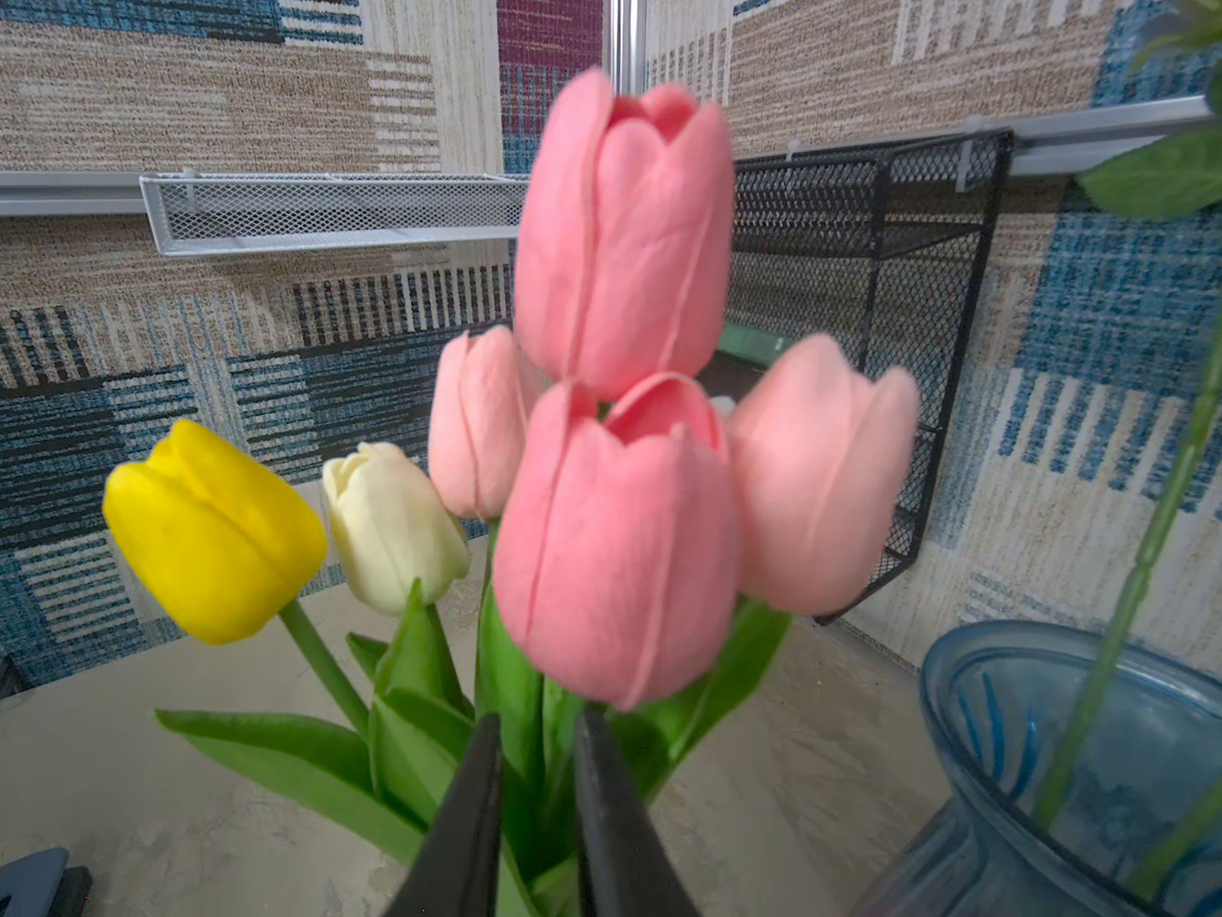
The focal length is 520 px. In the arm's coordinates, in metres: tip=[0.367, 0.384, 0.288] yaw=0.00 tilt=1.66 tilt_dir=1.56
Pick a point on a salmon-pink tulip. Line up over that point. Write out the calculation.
Salmon-pink tulip: pixel (489, 387)
Where the gripper would land: (543, 747)
Offset right in the image ≈ -0.011 m
Offset up in the image ≈ 0.045 m
Image right, in the arm's axes = (cos(yaw), sin(yaw)) = (cos(0.00), sin(0.00)) = (1.000, 0.000)
Image up, in the arm's axes = (-sin(yaw), cos(yaw)) = (0.000, 1.000)
Move = offset right × image right + offset up × image up = -0.011 × (1.000, 0.000) + 0.045 × (0.000, 1.000) = (-0.011, 0.045) m
Target = tip + move = (0.367, 0.384) + (-0.011, 0.045) = (0.356, 0.429) m
Distance to move = √((-0.011)² + 0.045²) = 0.046 m
Lined up already (within 0.02 m)? 0.046 ≥ 0.02, so no
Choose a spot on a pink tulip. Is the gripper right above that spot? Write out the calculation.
Pink tulip: pixel (627, 212)
Where the gripper would land: (543, 747)
Offset right in the image ≈ 0.014 m
Offset up in the image ≈ 0.011 m
Image right, in the arm's axes = (cos(yaw), sin(yaw)) = (cos(0.00), sin(0.00)) = (1.000, 0.000)
Image up, in the arm's axes = (-sin(yaw), cos(yaw)) = (0.000, 1.000)
Move = offset right × image right + offset up × image up = 0.014 × (1.000, 0.000) + 0.011 × (0.000, 1.000) = (0.014, 0.011) m
Target = tip + move = (0.367, 0.384) + (0.014, 0.011) = (0.381, 0.395) m
Distance to move = √(0.014² + 0.011²) = 0.018 m
Lined up (within 0.02 m)? 0.018 < 0.02, so yes
